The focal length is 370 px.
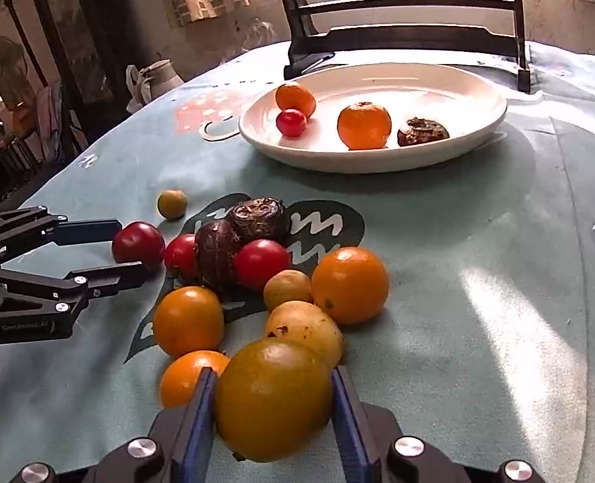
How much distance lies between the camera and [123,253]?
239 millimetres

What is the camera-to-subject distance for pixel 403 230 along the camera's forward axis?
0.227m

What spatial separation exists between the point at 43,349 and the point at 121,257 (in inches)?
3.81

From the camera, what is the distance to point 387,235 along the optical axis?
0.741 ft

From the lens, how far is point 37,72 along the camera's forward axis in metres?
1.657

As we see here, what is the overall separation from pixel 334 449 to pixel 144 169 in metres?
0.369

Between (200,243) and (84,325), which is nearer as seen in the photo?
(200,243)

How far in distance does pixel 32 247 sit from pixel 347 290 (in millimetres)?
220

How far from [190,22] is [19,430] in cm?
126.6

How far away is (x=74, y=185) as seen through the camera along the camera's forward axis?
432 millimetres

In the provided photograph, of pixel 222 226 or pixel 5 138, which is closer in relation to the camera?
pixel 222 226

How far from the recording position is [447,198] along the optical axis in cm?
24.1

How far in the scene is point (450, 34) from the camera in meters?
0.443

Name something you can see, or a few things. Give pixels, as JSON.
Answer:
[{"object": "white plate", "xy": [481, 124]}]

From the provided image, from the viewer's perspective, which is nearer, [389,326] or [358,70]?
[389,326]

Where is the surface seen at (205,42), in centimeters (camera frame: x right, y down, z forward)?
(-36.2, -83.7, 135.5)

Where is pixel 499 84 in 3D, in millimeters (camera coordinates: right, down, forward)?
(259, -207, 397)

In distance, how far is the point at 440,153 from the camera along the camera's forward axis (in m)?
0.240
